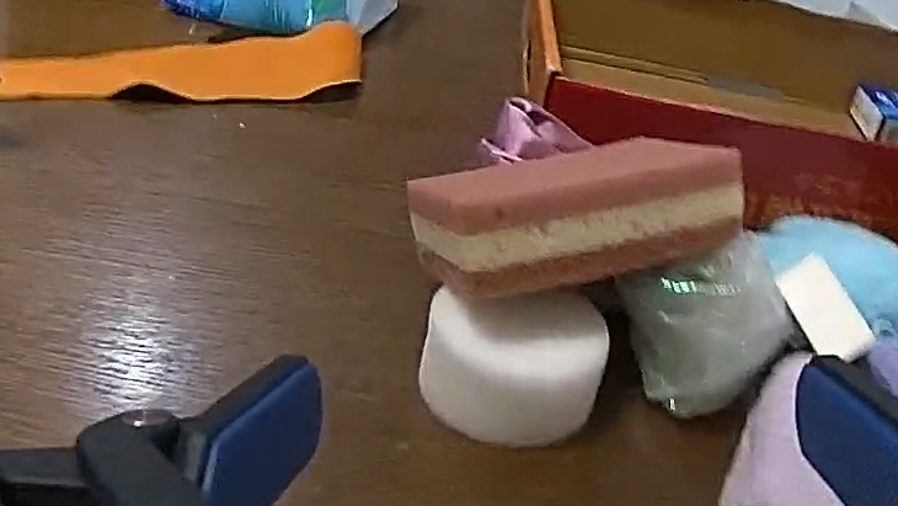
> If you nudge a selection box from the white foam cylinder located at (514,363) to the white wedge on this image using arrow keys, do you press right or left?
Right.
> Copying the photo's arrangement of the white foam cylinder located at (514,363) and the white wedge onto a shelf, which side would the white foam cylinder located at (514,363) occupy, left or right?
Left.
